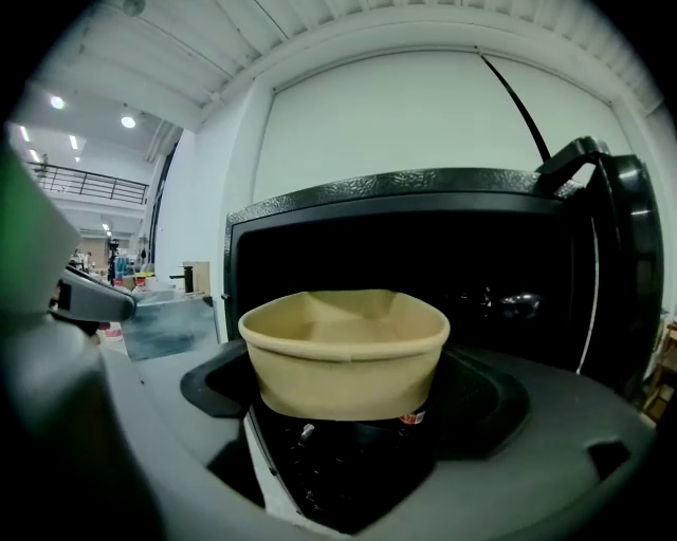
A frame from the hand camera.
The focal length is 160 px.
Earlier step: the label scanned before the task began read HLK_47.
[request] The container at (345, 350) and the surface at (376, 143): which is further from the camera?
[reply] The surface at (376, 143).
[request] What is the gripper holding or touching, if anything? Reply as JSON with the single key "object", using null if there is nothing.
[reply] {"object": "beige bowl-like container"}
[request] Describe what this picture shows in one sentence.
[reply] A fisheye view shows a beige, bowl-like container at the gripper in front of an open black appliance, with a bright white-walled room behind.
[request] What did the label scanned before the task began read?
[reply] The label read HLK_47.
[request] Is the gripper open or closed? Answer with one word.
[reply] Open
